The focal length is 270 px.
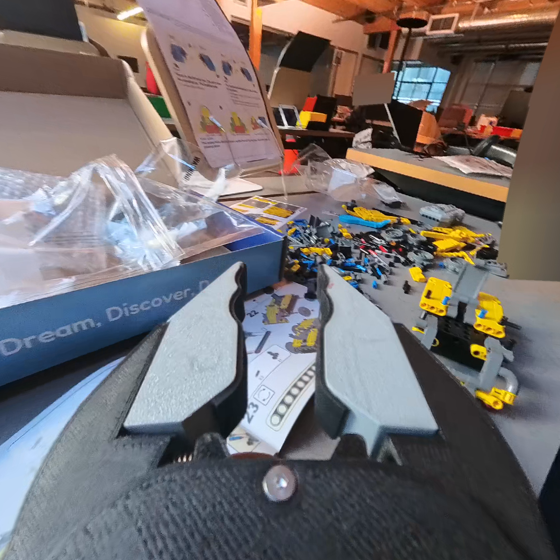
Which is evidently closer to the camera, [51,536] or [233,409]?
[51,536]

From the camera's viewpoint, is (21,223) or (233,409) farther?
(21,223)

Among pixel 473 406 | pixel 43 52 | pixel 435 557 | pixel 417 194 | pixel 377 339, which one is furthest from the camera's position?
pixel 417 194

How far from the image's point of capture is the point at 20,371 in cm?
17.8

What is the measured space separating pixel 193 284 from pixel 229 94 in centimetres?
49.2

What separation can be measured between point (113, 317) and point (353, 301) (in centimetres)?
18.3

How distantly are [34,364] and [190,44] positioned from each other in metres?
0.552

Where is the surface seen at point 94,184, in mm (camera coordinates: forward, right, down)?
(245, -160, -81)

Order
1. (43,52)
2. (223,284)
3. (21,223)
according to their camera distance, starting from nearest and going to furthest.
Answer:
(223,284), (21,223), (43,52)

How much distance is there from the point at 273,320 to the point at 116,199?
176 millimetres

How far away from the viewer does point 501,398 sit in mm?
198

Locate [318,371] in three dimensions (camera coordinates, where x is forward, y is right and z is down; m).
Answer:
(0.075, 0.011, 0.026)

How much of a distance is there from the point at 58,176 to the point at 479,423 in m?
0.478

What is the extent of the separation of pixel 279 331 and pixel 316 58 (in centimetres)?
224.2

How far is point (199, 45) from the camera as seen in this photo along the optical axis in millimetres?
513

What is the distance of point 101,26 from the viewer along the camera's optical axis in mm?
4765

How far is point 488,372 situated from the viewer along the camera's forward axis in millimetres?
205

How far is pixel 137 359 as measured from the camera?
3.11 inches

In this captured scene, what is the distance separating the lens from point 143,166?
0.358 m

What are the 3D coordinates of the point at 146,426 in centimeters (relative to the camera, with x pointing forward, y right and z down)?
(6.2, -3.0, 3.4)

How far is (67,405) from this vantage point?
6.49 inches

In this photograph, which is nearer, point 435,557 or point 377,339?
point 435,557

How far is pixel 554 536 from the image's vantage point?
0.669 ft
